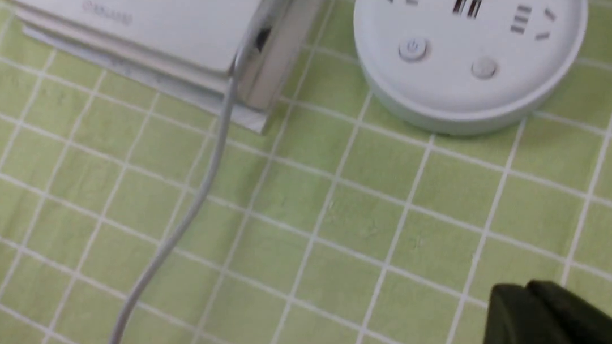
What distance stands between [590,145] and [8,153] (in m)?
0.39

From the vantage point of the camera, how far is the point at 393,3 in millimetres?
312

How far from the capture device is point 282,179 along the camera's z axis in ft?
1.10

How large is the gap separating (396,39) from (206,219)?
0.17 metres

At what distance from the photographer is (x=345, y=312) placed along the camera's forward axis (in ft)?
1.00

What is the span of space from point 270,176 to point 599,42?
0.729 ft

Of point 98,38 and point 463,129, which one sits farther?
point 98,38

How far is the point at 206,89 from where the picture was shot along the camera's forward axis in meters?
0.34

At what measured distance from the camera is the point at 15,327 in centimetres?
35.0

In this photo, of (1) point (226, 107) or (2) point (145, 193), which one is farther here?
(2) point (145, 193)

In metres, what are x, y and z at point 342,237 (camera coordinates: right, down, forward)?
(0.023, 0.041, 0.317)

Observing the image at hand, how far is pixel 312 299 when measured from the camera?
0.31 meters

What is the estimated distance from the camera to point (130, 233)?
1.146 ft

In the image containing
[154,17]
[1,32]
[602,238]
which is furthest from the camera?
[1,32]

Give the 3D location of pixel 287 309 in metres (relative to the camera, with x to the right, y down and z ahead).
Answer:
(-0.011, 0.085, 0.314)

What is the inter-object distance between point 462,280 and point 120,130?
0.823 ft

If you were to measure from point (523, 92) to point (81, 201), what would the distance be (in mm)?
294

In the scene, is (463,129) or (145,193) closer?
(463,129)

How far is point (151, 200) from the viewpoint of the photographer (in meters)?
0.35

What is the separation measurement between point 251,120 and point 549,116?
18.9 cm

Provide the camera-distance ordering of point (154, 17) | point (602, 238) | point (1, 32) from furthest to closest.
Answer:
point (1, 32) → point (154, 17) → point (602, 238)

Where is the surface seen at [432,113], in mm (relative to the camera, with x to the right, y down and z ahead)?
(74, -34, 297)

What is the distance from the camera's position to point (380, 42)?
1.017 ft
